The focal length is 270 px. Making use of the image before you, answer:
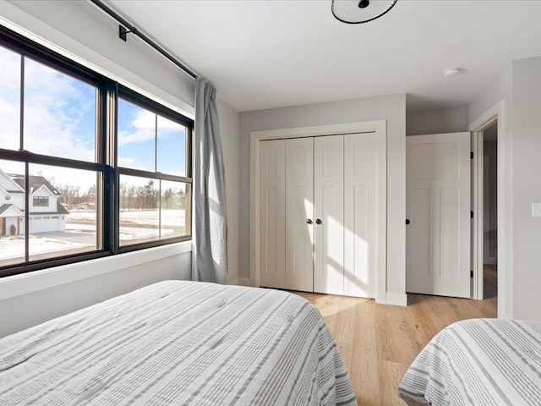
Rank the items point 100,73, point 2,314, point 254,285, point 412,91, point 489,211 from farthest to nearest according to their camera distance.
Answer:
point 489,211
point 254,285
point 412,91
point 100,73
point 2,314

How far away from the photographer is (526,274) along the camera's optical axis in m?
2.42

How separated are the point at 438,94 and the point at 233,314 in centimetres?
343

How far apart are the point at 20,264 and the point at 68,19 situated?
1.46m

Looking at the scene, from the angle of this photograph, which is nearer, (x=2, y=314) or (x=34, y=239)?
(x=2, y=314)

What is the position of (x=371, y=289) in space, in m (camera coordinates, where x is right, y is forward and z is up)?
(1.25, 3.39, -1.07)

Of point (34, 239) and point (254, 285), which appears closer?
point (34, 239)

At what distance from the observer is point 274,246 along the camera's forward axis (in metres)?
3.82

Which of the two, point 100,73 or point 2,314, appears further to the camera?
point 100,73

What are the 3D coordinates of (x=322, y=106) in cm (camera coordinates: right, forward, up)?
(67, 352, 124)

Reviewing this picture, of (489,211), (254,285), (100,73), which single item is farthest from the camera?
(489,211)

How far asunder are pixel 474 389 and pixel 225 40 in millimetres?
2532

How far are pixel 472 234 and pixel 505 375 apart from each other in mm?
3064

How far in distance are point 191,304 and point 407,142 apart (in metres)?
3.38

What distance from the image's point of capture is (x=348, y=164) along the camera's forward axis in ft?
11.4

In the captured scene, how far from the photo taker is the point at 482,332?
3.84 ft

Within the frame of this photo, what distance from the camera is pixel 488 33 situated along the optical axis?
2072 mm

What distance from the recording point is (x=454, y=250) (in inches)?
136

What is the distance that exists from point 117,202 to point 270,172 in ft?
6.97

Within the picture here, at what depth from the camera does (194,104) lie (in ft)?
9.35

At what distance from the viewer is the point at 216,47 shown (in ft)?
7.53

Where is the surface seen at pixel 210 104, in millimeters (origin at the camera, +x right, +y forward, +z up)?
(-638, 2941, 1055)

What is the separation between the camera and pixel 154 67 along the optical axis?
2357 mm
